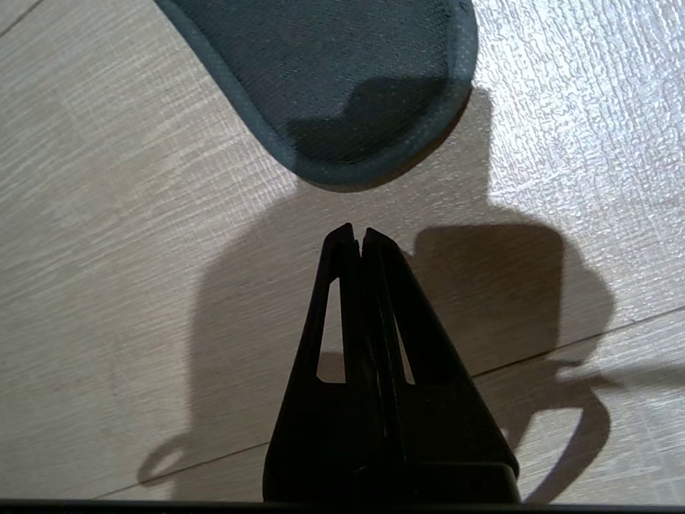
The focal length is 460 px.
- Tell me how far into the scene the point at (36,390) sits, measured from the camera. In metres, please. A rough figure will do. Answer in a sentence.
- I'd say 0.21 m.
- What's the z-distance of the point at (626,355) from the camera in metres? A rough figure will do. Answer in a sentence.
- That's 0.15 m.
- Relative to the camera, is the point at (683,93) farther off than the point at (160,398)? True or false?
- False.
